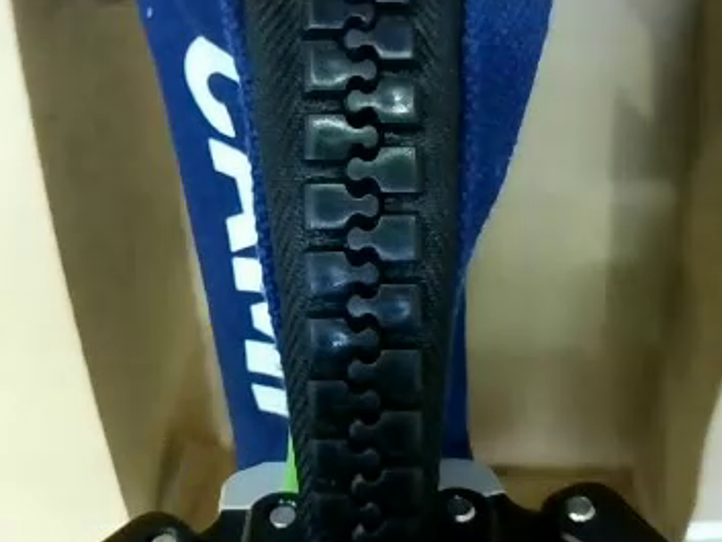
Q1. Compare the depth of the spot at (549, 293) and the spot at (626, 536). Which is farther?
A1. spot at (549, 293)

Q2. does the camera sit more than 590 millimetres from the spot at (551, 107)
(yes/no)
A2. No

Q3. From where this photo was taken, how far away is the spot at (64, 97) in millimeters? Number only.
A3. 185

